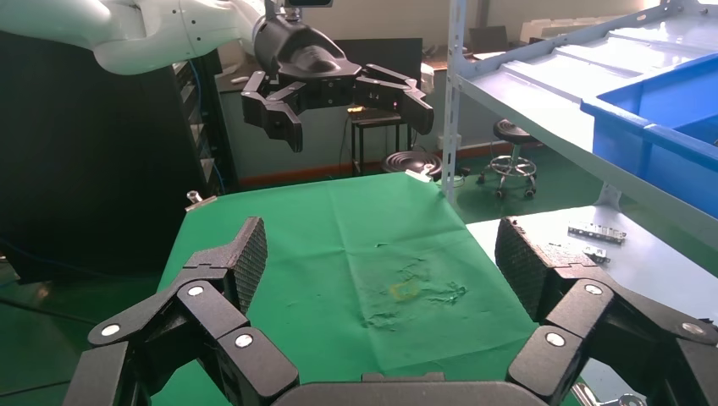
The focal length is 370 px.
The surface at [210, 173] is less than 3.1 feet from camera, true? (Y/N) N
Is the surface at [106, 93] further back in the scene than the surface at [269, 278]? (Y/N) Y
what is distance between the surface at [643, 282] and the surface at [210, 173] 5.9 feet
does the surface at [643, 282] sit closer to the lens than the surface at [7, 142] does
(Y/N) Y
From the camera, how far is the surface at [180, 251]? 2.3 feet
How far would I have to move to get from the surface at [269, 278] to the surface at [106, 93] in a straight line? 4.1 feet
